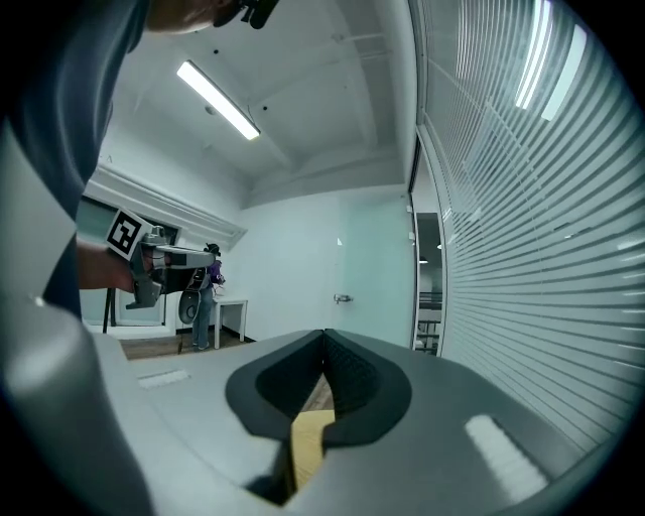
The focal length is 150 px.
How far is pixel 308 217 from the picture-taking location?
212.4 cm

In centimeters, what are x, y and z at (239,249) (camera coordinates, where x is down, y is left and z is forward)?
(-11.8, 155.1, 262.9)

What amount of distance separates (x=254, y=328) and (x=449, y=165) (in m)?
2.83

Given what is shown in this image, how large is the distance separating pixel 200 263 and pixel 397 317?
1689 millimetres

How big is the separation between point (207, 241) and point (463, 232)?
3.26 meters

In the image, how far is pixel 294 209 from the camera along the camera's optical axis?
226.6cm

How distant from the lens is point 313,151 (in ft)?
7.72

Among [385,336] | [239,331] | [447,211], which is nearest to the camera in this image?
[447,211]

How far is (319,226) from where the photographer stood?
6.636 feet

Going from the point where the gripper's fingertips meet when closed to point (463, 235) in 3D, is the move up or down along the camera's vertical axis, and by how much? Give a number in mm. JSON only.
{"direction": "up", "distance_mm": 139}

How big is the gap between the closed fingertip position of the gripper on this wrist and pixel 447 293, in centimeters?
81.7

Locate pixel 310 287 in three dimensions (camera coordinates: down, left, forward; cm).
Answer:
(40.7, 15.2, 191.3)

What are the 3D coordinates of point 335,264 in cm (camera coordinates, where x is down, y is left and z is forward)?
(10.7, -14.9, 183.8)

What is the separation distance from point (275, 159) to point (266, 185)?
1.744ft

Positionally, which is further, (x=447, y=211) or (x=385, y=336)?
(x=385, y=336)

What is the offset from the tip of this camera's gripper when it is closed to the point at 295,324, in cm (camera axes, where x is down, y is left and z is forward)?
(85.1, 35.0, 179.7)

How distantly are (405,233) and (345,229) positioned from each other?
0.71m

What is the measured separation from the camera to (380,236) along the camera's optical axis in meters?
1.66

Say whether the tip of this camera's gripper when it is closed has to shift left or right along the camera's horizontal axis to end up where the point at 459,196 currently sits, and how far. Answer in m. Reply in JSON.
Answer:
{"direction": "right", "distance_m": 0.604}

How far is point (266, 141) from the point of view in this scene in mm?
1871

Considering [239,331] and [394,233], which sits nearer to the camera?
[394,233]

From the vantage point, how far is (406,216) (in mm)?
1576

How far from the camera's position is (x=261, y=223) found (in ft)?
8.26

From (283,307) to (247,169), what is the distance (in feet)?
9.10

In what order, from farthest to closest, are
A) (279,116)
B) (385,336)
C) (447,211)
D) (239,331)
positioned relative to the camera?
1. (239,331)
2. (279,116)
3. (385,336)
4. (447,211)

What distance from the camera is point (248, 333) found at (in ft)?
7.24
